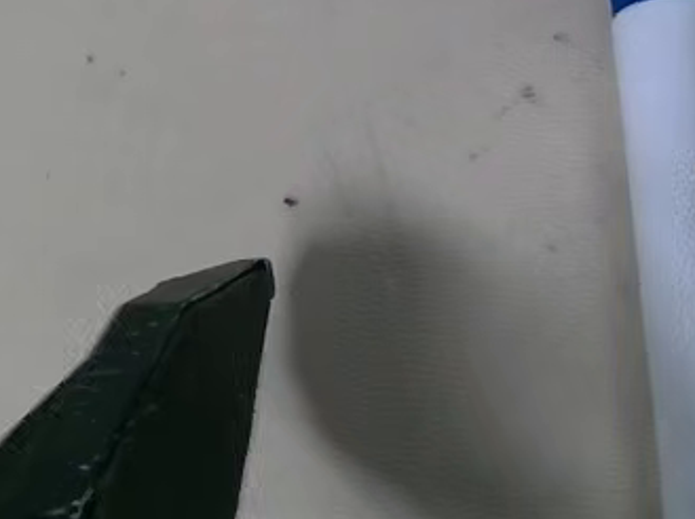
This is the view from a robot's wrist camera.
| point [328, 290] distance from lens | 11 centimetres |
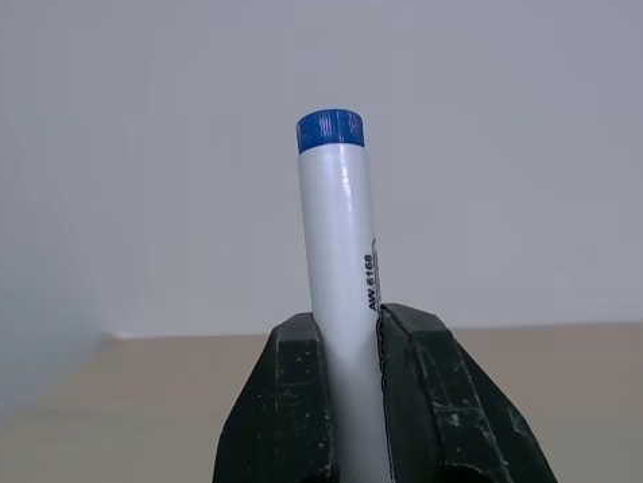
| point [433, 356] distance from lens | 7 centimetres |
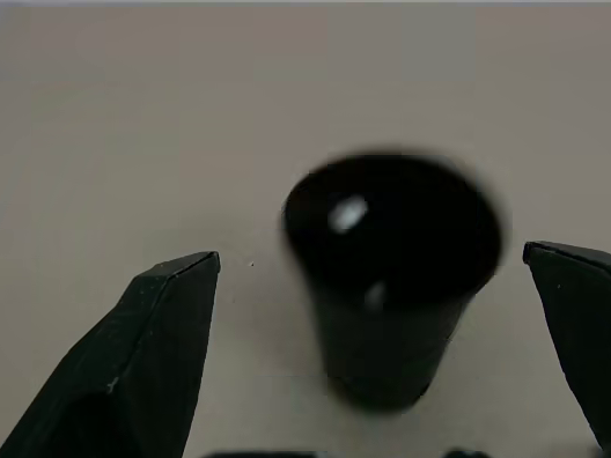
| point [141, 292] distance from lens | 8 centimetres |
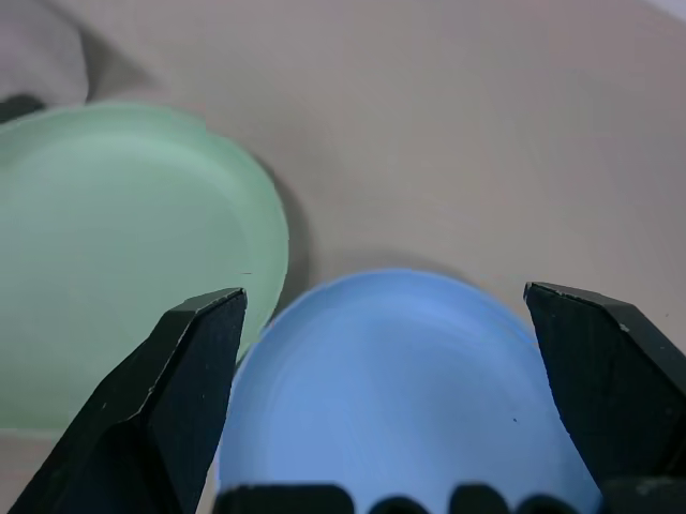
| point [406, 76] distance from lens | 35 centimetres |
